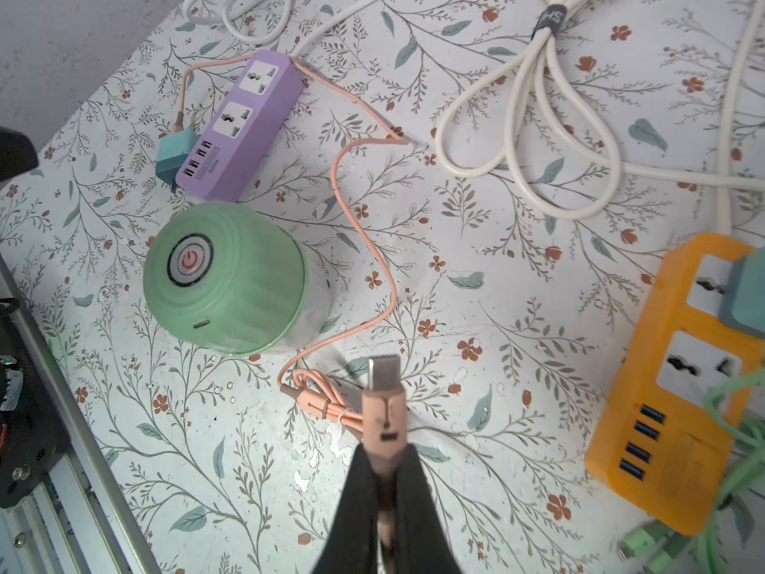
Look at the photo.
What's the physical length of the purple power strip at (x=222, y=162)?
157 millimetres

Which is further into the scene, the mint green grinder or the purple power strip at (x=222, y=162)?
The purple power strip

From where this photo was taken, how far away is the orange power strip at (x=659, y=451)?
178 millimetres

